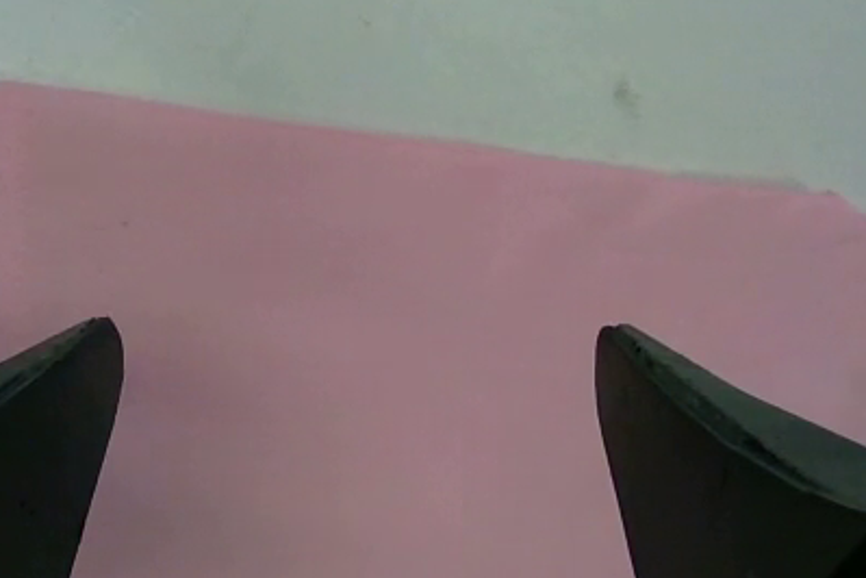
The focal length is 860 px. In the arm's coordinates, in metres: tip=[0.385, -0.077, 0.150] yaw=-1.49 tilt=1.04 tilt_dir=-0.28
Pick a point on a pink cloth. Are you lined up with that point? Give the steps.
Pink cloth: at (357, 539)
Spot straight below the gripper: (152, 313)
Gap right in the image ≈ 0.075 m
Gap up in the image ≈ -0.080 m
Image right, in the arm's axes = (cos(yaw), sin(yaw)) = (cos(-1.49), sin(-1.49)) = (0.081, -0.997)
Image up, in the arm's axes = (-sin(yaw), cos(yaw)) = (0.997, 0.081)
Move = gap right × image right + gap up × image up = 0.075 × (0.081, -0.997) + (-0.080) × (0.997, 0.081) = (-0.074, -0.081) m
Target = tip + move = (0.385, -0.077) + (-0.074, -0.081) = (0.311, -0.158) m
Length of the move = √((-0.074)² + (-0.081)²) = 0.110 m
Lined up (within 0.02 m)? 0.110 ≥ 0.02, so no
